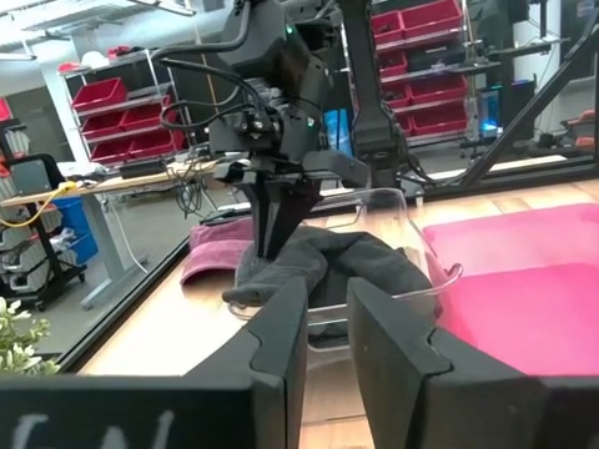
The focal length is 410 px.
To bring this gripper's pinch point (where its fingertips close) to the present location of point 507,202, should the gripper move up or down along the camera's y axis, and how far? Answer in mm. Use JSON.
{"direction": "up", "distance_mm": 56}

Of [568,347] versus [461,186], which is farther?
[461,186]

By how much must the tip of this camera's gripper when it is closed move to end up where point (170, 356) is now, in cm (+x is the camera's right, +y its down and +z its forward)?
(-15.2, 12.7, 33.5)

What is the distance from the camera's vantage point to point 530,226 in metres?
0.447

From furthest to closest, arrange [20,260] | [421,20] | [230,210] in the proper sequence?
[421,20]
[20,260]
[230,210]

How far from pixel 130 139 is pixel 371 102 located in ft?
14.121

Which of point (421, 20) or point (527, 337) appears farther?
point (421, 20)

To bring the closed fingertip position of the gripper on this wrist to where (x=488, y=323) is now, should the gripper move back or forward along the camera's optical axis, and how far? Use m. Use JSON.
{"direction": "forward", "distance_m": 0.282}

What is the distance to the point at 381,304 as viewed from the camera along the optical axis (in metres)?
0.087

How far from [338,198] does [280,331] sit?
0.711 m

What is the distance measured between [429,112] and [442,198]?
311.3cm

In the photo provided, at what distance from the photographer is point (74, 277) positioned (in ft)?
9.837

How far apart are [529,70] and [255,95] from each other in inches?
146.83

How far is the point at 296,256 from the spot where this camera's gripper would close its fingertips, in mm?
281

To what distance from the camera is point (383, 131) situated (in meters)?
0.687

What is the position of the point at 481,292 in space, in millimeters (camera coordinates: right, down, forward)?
(197, 74, 441)

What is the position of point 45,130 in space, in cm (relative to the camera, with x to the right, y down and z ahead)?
(-285.0, -105.8, 445.5)

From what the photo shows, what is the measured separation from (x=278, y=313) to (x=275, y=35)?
0.986 feet

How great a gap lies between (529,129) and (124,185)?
2.000m

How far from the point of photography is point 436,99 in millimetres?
3540

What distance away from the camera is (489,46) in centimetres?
343.7

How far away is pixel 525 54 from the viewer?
326.5 centimetres

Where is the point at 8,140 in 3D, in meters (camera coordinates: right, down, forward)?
(-1.955, -0.565, 2.653)

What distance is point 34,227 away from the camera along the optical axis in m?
2.756

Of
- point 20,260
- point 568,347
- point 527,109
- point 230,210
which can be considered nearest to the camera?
point 568,347

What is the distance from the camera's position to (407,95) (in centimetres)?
356.1
